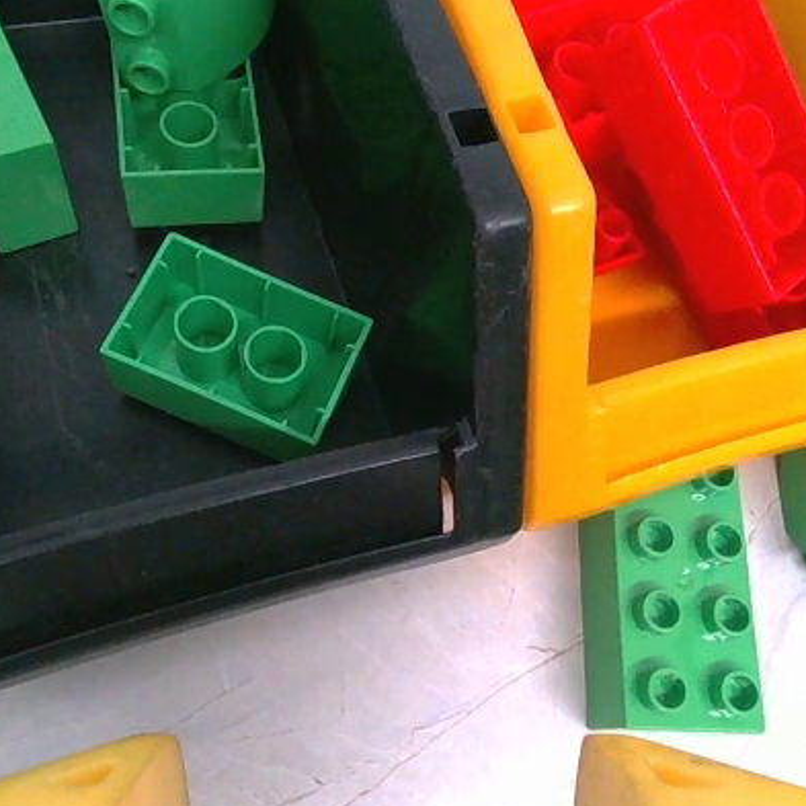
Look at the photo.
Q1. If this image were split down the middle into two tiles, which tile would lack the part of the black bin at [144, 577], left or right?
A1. right

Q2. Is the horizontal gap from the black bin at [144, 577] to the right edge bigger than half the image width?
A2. yes

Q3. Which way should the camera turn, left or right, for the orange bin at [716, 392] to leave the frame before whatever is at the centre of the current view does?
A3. left

